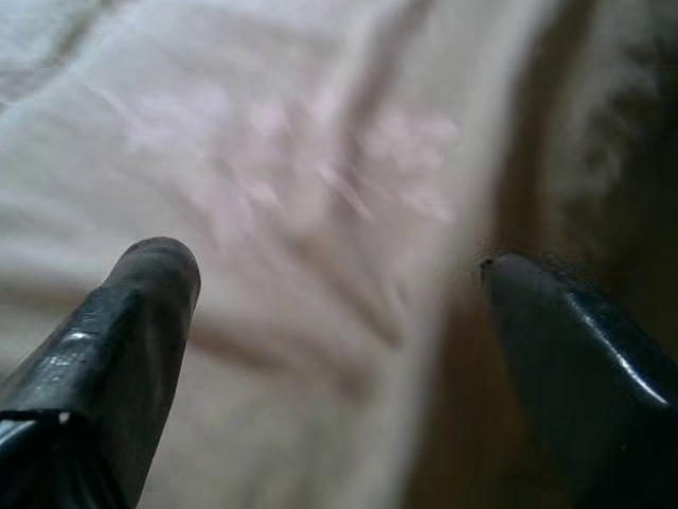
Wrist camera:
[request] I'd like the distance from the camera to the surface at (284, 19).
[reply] Approx. 8.5 in.
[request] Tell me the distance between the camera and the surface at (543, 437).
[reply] Approx. 3.0 in.
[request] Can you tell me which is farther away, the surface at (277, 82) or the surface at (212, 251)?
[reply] The surface at (277, 82).
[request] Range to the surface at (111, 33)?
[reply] Approx. 9.4 in.
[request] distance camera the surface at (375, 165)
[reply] Approx. 6.5 in.
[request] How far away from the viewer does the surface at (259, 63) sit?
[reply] Approx. 8.1 in.
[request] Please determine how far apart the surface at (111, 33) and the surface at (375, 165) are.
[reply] Approx. 7.2 in.
